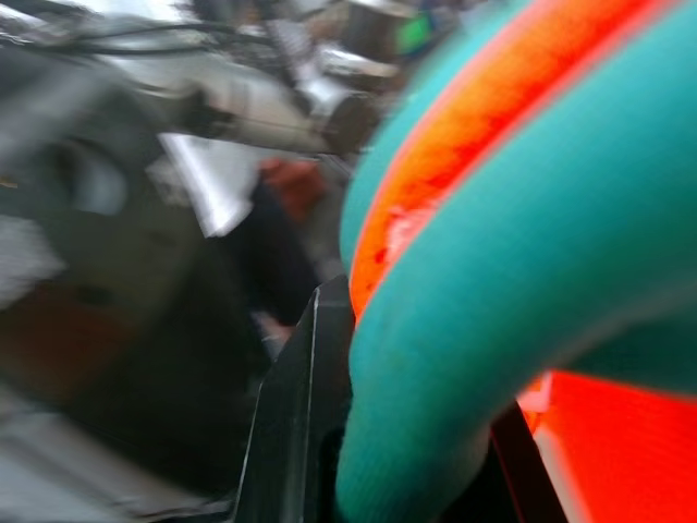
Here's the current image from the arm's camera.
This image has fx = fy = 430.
**For my depth test, please say which of pixel (85, 174) and pixel (572, 134) is the farther object.**
pixel (85, 174)

**Length of the straight line joining pixel (572, 134) and pixel (338, 388)? Measure in inches. Digits only.**
1.7

**Pixel (207, 90) closer than 5.9 inches to the lens?**
No

